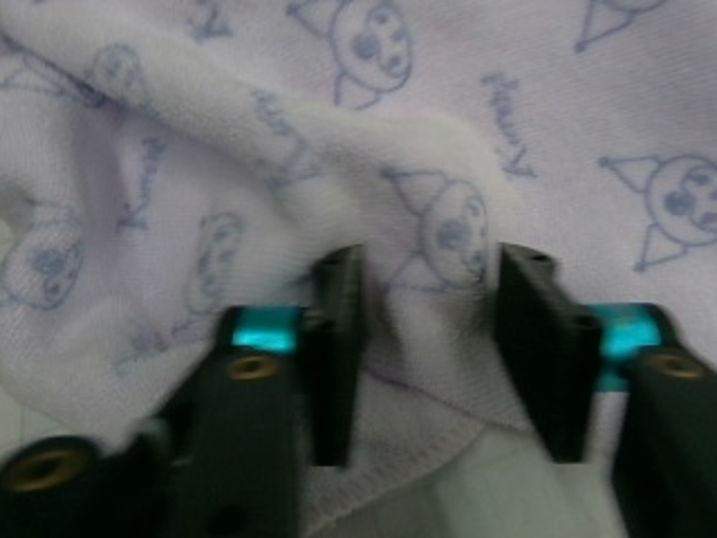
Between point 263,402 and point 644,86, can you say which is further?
point 644,86

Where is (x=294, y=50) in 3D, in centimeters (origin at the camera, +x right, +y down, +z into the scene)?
(-1.6, -5.4, 12.0)

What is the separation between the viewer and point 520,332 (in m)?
0.083

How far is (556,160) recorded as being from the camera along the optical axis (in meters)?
0.111

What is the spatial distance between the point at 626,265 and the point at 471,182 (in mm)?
36

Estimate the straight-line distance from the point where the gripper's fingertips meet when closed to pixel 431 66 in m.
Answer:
0.056

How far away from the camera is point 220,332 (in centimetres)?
7.7

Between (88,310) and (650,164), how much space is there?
4.83 inches

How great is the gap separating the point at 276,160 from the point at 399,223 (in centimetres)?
2.9

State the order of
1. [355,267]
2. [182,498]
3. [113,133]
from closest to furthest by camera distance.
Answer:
[182,498] < [355,267] < [113,133]

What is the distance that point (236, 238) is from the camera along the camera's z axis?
4.17 inches

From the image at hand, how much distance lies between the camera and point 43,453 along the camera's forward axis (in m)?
0.058

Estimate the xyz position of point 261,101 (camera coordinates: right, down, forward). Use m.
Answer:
(-0.021, -0.036, 0.105)

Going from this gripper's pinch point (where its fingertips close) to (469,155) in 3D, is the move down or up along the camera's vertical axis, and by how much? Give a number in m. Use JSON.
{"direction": "up", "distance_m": 0.032}

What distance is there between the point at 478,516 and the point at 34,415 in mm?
91

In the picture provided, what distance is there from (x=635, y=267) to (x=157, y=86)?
10.7 cm

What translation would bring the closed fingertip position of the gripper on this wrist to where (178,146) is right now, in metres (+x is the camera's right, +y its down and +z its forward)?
(-0.056, -0.035, 0.005)

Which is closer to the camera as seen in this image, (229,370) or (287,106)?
(229,370)

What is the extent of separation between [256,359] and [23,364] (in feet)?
0.185

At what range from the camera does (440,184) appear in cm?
10.0

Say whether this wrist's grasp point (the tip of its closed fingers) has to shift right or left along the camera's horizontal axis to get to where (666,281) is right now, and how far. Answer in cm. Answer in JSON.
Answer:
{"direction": "right", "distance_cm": 4.9}

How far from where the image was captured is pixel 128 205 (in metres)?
0.116

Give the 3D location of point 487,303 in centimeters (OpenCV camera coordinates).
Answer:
(2.6, 0.7, 9.7)

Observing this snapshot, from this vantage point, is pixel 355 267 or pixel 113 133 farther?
pixel 113 133

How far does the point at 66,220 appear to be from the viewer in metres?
0.099

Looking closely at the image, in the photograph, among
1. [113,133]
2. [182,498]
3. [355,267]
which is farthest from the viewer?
[113,133]

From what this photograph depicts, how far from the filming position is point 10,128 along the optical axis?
9.9cm
